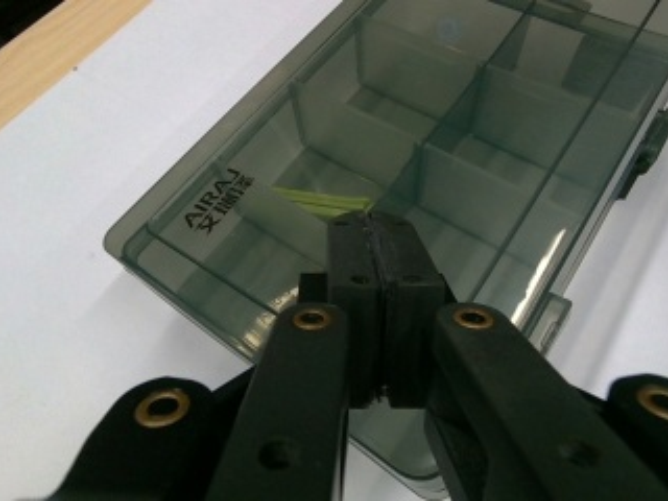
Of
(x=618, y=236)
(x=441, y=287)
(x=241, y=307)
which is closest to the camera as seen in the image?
(x=441, y=287)

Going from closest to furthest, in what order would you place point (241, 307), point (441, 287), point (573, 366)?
1. point (441, 287)
2. point (241, 307)
3. point (573, 366)

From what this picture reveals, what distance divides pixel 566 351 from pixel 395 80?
0.144 m

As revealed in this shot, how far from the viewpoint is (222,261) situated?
0.153 meters

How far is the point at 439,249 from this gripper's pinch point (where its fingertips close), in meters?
0.088

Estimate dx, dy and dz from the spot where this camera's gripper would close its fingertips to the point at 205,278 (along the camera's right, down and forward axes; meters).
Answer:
(-0.053, 0.003, 0.037)

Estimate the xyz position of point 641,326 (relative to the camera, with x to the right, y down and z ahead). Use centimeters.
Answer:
(11.7, 2.9, 17.1)

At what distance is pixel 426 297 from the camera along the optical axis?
0.081 m

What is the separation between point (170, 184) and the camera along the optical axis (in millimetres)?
165

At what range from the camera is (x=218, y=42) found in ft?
0.881

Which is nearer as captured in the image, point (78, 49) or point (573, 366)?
point (573, 366)

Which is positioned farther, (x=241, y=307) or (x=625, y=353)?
(x=625, y=353)

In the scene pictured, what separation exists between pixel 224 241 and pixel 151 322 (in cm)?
6.2

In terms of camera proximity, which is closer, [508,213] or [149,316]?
[508,213]

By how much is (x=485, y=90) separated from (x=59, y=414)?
0.716 ft

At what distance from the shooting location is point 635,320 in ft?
0.565

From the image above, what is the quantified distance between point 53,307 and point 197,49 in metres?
0.167

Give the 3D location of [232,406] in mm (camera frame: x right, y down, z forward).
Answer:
(-15, 23, 68)

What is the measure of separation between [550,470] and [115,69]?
0.974 ft

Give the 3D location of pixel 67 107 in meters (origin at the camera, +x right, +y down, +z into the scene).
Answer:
(-0.152, -0.082, 0.256)

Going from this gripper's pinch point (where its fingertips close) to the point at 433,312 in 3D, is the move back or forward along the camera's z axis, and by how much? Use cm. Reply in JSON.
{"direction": "back", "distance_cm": 3.0}

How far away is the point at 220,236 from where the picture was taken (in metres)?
0.158

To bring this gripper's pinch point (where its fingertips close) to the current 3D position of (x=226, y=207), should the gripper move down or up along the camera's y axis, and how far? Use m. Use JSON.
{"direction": "up", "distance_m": 0.022}

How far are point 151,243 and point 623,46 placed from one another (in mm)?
203

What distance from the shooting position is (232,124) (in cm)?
17.8

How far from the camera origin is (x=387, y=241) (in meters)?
0.098

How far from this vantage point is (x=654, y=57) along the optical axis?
0.178 m
